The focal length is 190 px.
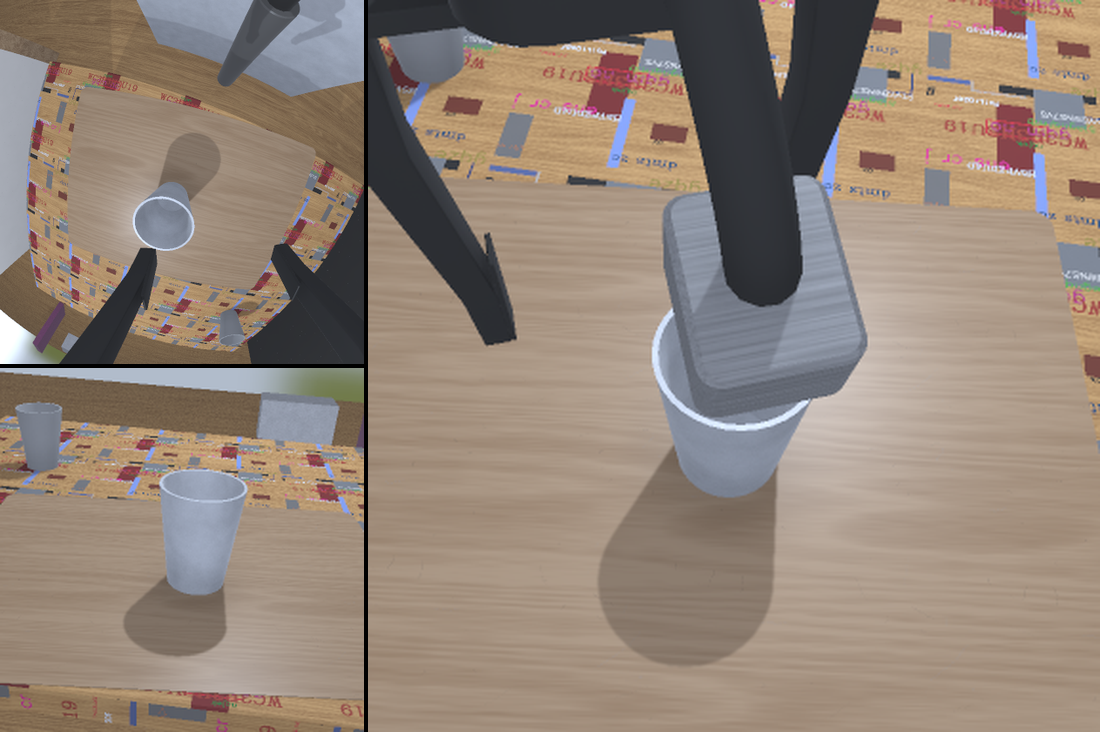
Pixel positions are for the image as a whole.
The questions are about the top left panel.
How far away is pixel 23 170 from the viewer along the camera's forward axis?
50.9 centimetres

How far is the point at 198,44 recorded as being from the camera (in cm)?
73.2

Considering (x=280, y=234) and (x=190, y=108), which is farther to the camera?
(x=280, y=234)

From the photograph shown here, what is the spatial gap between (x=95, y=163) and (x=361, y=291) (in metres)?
0.68

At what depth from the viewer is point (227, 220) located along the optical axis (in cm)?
36.1

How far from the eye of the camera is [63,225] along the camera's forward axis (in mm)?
397

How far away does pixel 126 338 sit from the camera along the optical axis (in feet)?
5.53

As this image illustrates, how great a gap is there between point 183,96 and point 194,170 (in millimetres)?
129

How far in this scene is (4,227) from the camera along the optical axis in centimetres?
46.3

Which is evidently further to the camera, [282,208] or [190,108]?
[282,208]

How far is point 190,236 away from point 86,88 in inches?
12.52

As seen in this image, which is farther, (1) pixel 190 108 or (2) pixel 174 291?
(2) pixel 174 291

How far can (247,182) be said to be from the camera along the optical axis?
33.6 centimetres

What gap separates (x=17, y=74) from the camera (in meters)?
0.33

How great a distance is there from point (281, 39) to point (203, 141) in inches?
18.71

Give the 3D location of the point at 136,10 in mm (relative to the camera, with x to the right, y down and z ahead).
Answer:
(-275, -1004, 800)

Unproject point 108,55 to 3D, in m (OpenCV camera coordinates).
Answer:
(-0.433, -0.727, 0.894)
